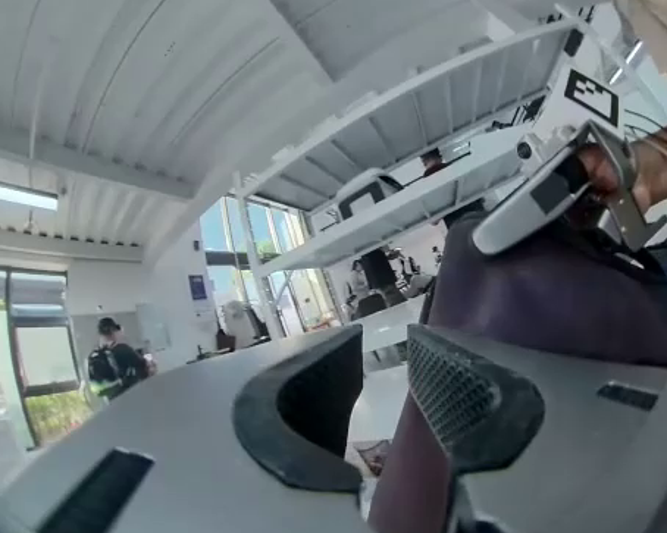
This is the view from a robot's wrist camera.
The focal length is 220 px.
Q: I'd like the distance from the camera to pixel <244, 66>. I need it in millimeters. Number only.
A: 1229
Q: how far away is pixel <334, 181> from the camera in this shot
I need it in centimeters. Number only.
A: 130.7
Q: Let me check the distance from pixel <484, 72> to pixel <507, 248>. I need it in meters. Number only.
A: 1.150
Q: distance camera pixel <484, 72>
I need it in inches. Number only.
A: 24.5
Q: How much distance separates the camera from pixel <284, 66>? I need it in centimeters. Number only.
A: 131.0
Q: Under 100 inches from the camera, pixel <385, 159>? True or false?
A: true
